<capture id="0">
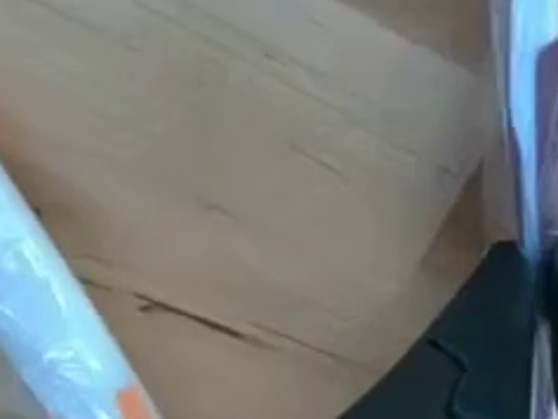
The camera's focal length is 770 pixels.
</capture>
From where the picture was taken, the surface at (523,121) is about 10.4 cm away.
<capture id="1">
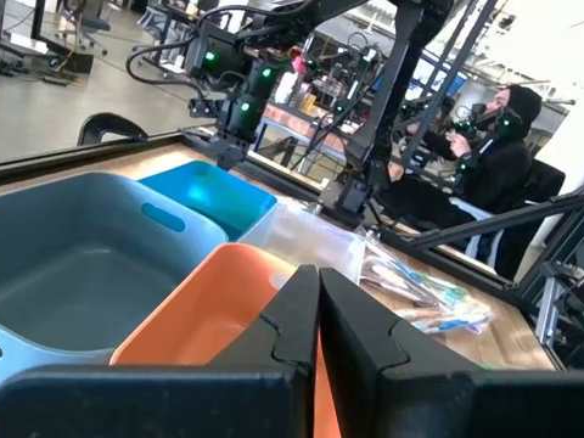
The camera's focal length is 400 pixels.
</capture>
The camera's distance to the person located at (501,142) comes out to 174.3 cm.
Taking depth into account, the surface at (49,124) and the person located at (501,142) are 295.3 cm apart.
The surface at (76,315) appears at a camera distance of 30.5 cm.
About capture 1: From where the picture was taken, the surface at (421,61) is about 71.7 cm away.
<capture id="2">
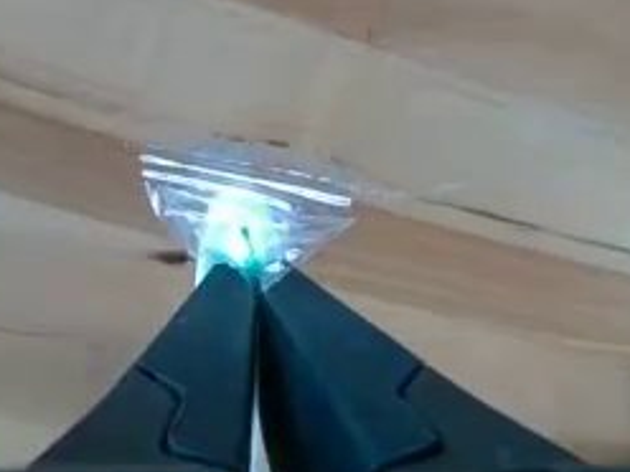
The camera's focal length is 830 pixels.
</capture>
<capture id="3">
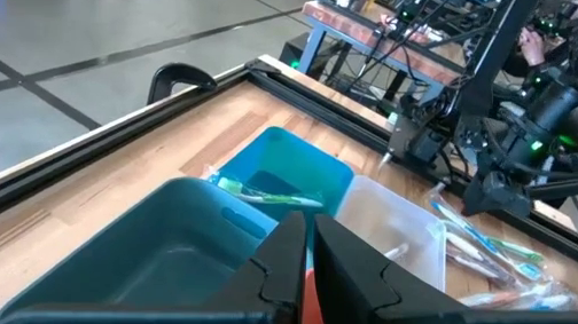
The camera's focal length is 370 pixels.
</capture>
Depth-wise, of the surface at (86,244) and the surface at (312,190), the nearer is the surface at (86,244).
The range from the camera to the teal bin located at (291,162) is 51.1 cm.
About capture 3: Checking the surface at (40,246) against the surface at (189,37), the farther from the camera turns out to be the surface at (189,37).
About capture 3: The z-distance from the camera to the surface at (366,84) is 300.0 cm.
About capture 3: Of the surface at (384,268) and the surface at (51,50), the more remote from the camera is the surface at (51,50).
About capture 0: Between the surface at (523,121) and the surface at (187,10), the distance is 5.1 cm.
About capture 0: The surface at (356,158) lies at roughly 11.6 cm from the camera.
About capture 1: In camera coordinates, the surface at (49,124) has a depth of 285.1 cm.
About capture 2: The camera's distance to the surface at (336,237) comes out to 15.9 cm.
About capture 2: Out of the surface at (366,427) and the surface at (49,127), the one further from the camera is the surface at (49,127).
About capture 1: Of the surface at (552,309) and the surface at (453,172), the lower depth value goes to the surface at (552,309).
